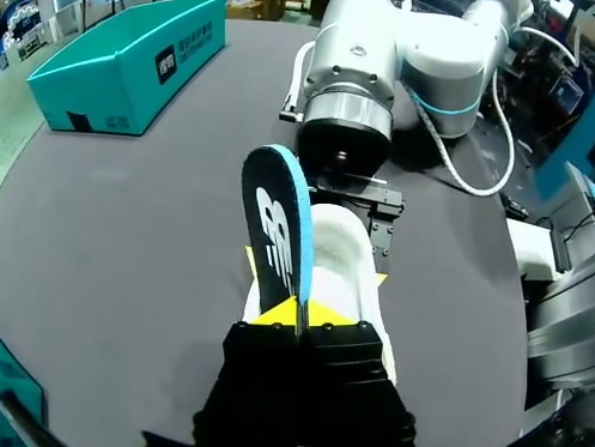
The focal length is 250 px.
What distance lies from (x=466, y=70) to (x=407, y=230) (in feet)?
0.671

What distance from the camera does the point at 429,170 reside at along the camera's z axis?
0.353 metres

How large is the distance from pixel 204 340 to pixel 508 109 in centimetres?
378.3

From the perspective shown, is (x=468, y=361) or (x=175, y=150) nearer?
(x=468, y=361)

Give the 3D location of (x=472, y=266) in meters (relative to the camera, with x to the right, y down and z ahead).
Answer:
(0.231, 0.062, 0.276)

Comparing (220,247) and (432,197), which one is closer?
(220,247)

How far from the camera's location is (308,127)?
15.8cm

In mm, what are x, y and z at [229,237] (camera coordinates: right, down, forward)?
(-74, 16, 267)

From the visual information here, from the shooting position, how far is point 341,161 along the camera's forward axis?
0.568ft

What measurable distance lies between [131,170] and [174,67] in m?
0.202

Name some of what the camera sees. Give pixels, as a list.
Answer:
- blue insole (279,221)

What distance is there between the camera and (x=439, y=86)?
0.222 m

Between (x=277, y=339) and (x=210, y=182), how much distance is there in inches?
9.97

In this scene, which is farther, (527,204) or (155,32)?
(527,204)

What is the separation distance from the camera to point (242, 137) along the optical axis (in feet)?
1.125

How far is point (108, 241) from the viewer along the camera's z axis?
0.793ft

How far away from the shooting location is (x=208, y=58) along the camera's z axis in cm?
45.0

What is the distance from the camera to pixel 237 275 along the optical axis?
0.813ft
